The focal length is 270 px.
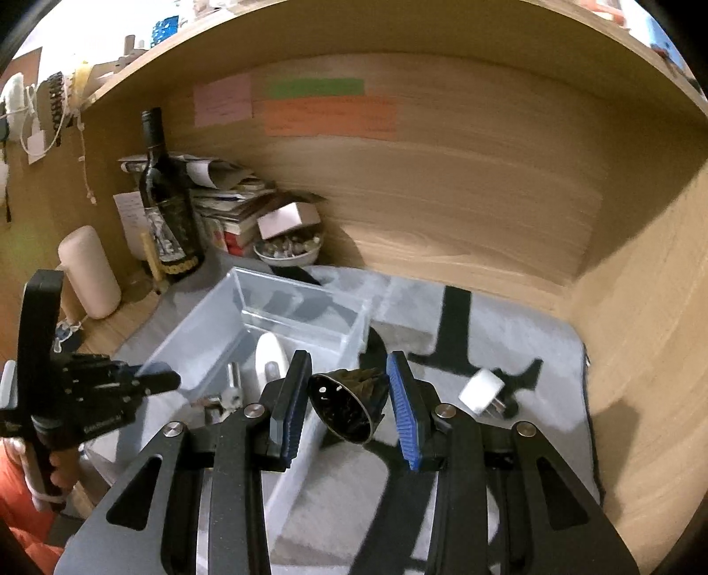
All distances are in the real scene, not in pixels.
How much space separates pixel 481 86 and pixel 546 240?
23.4 centimetres

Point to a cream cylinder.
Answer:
[90, 274]

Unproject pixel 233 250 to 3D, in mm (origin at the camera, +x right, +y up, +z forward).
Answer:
(-176, 66, 398)

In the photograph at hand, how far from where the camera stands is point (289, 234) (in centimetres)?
40.2

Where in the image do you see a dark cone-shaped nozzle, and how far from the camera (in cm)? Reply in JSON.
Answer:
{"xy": [347, 405], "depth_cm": 10.8}

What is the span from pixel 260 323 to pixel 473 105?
1.268ft

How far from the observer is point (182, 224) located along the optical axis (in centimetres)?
31.9

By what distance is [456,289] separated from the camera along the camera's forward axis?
1.223 feet

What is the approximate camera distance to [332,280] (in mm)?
393

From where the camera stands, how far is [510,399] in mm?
239

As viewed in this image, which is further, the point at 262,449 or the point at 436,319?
the point at 436,319

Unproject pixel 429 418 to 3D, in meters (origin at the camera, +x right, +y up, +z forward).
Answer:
(0.026, -0.039, 0.076)

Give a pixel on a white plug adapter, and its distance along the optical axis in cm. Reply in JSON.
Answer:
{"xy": [482, 390], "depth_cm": 22.1}

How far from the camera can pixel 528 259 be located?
344 mm

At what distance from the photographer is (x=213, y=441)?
67mm

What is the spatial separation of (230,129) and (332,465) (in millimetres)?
512

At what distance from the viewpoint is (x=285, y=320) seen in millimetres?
312

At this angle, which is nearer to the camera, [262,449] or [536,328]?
[262,449]

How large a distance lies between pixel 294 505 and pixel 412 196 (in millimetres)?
391

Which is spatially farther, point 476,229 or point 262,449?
point 476,229
